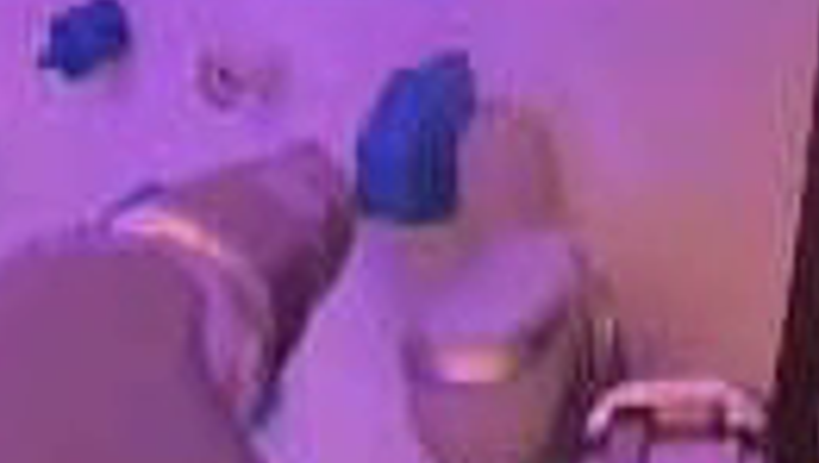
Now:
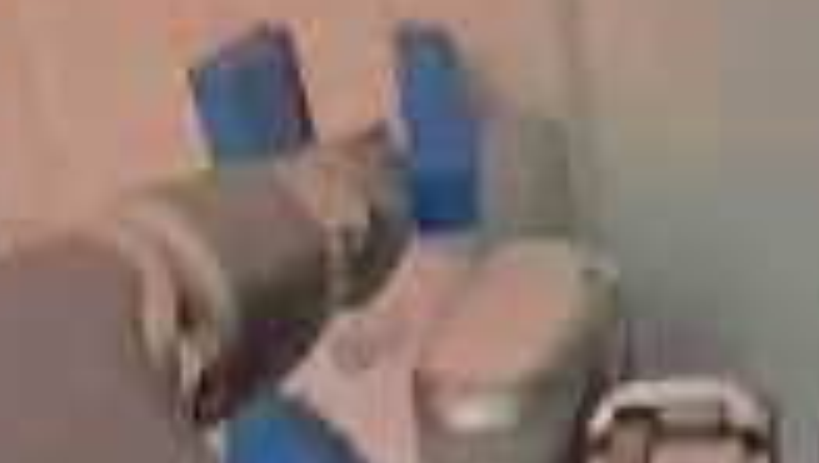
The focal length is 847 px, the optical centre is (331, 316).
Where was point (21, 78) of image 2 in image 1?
out of view
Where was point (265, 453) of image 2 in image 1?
hidden
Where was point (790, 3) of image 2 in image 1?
out of view
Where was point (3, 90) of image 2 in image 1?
out of view
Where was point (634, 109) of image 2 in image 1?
out of view
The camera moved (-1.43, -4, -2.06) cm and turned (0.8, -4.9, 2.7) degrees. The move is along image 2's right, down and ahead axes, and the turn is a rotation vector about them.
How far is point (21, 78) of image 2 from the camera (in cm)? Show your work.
Match in image 1: out of view, so can't triangulate
Depth by eye ~ 23.9 cm
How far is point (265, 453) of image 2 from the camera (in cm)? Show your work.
Match in image 1: hidden, so can't triangulate
Depth by eye ~ 22.5 cm
